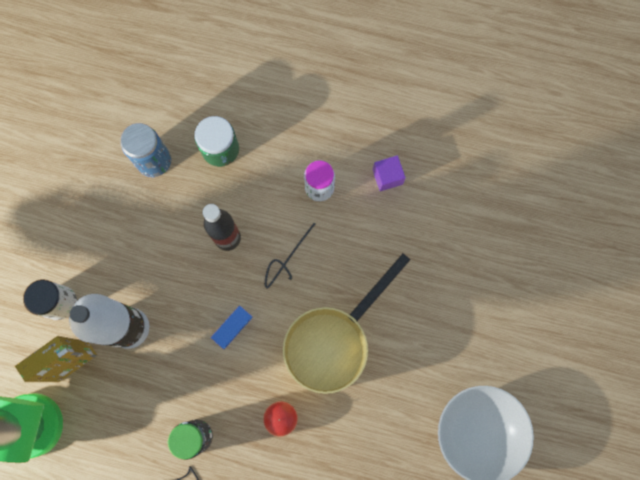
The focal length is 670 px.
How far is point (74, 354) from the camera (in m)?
1.317
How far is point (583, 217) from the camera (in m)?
1.502
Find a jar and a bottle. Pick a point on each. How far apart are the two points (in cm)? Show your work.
Jar: pixel (190, 439), depth ≈ 128.4 cm
Bottle: pixel (221, 228), depth ≈ 132.7 cm
Difference across the image ≈ 40.6 cm
Depth difference = 132.7 - 128.4 = 4.3 cm
Total distance = √(difference across the image² + depth difference²) = √(40.6² + 4.3²) = 40.8 cm
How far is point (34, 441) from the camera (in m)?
1.319
